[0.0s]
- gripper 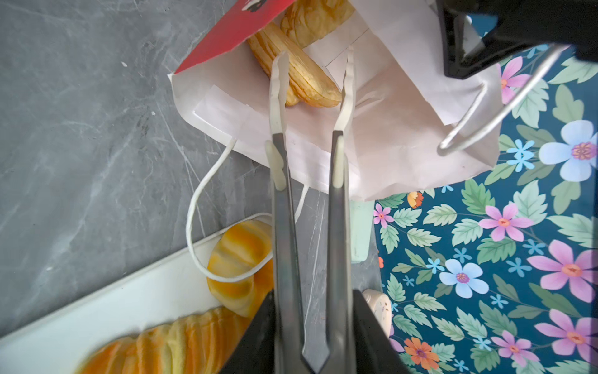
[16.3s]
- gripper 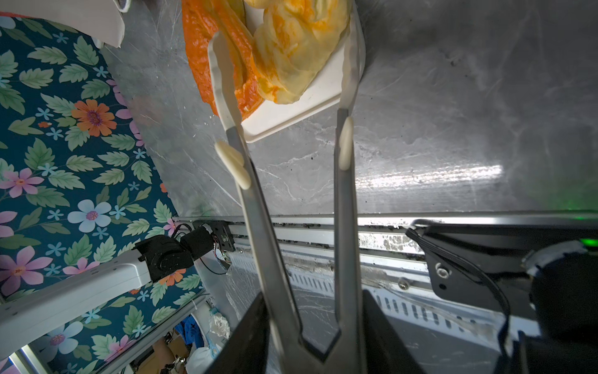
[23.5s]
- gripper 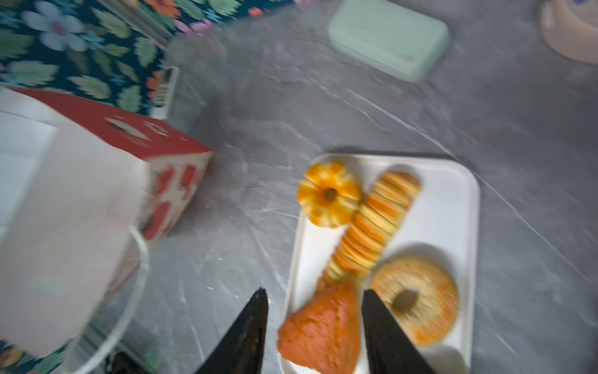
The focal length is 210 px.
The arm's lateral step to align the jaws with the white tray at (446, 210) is 16.6 centimeters to the right.
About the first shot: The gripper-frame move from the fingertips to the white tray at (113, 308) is 15.6 centimeters to the left, 7.0 centimeters down and 4.5 centimeters forward.
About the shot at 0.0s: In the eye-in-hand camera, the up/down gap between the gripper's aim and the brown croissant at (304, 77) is 8.0 centimeters up.
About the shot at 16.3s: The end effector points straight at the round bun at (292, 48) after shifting 1.4 centimeters to the left and 10.0 centimeters up.
